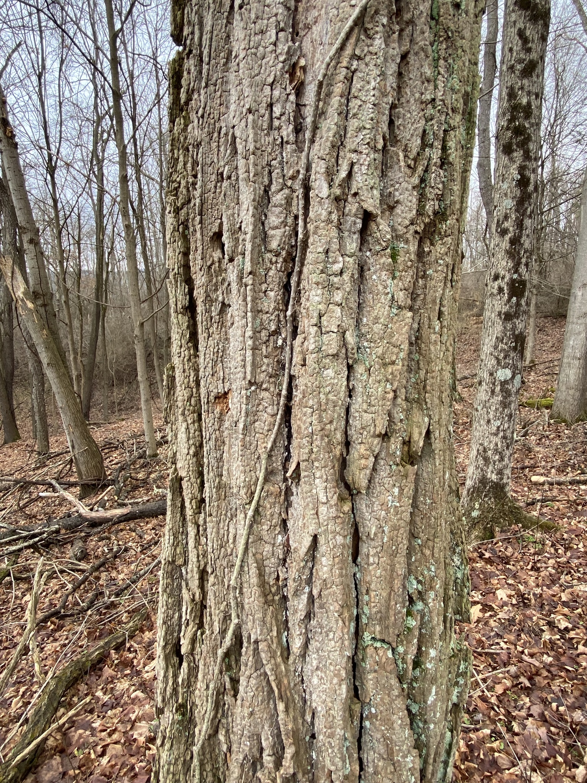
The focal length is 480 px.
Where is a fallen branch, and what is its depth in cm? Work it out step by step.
Position in the image: (114, 515)
Opposite edges: (54, 524), (167, 507)
Span in pixels = √((167 - 54)² + (524 - 507)²) = 114 px
True span ≈ 80.0 cm
Distance from the camera = focal length × true span / span in pixels = 480 × 80.0 / 114 = 336.8 cm
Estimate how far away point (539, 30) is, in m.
2.525
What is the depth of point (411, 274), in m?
1.101
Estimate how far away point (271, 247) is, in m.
1.108
